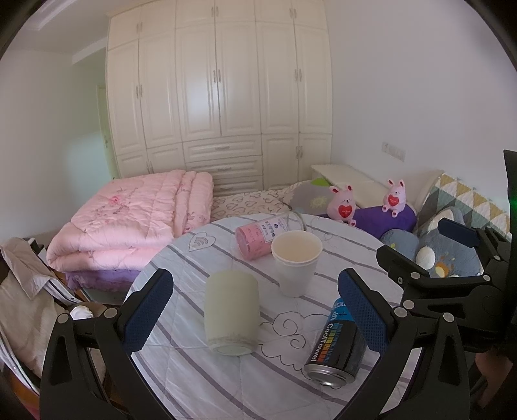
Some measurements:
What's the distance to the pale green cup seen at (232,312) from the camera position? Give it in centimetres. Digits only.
21.0
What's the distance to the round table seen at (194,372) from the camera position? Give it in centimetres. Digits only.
18.1
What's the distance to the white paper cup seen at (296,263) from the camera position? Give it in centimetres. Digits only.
24.5
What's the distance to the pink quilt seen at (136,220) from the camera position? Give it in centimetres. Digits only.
83.9
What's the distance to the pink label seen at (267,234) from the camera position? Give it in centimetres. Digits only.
35.6
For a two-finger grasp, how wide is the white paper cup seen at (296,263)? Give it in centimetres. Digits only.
5.8
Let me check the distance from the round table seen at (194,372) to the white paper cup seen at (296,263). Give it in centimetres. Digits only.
19.6
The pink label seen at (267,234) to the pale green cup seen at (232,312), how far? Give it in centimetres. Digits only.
17.2
